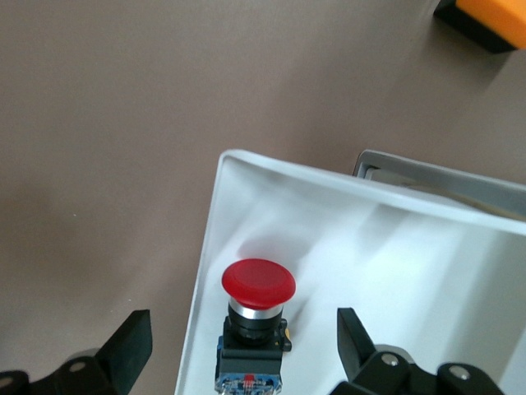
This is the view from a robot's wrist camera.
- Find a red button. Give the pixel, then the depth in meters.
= (259, 282), 0.166 m
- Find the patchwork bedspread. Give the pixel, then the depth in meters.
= Not visible.
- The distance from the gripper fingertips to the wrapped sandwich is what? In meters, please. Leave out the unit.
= Not found.
